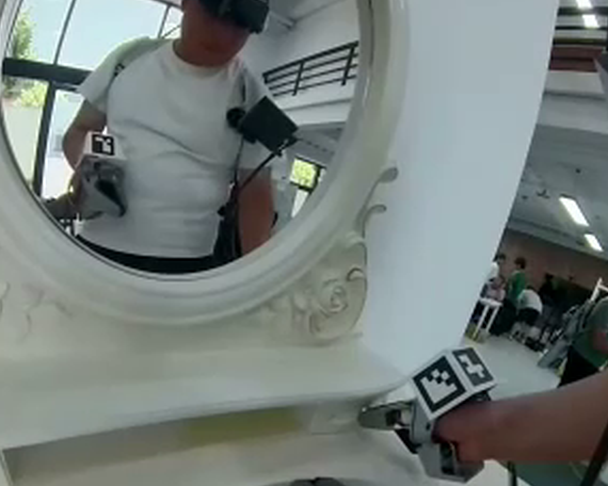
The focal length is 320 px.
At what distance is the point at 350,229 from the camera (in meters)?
0.504

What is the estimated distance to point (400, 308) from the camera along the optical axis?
2.210 ft

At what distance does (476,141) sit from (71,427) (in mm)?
866

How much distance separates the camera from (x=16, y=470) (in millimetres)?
206

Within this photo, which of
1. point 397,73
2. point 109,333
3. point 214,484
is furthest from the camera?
point 397,73

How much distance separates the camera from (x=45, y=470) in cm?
22.7

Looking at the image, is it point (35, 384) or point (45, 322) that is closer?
point (35, 384)

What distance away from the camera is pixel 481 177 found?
29.47 inches

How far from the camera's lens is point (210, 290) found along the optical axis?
38.5 cm

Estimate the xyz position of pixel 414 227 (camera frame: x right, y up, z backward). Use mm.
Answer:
(218, 36, -631)

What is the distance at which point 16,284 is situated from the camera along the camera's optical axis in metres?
0.267

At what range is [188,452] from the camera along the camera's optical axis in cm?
32.4

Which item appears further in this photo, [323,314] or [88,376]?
[323,314]

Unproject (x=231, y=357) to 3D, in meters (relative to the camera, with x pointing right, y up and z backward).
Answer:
(-0.104, -0.159, -0.427)

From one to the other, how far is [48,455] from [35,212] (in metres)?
0.265

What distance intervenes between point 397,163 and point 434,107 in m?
0.145

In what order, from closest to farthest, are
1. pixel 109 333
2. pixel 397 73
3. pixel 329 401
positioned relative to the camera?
pixel 109 333 → pixel 329 401 → pixel 397 73

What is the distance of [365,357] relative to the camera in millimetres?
550

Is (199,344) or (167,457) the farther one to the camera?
(199,344)

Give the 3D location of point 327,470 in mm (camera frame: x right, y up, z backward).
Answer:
(34, -302, -359)

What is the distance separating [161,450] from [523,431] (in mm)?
427

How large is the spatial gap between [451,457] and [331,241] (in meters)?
0.338

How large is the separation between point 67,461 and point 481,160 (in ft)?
3.079
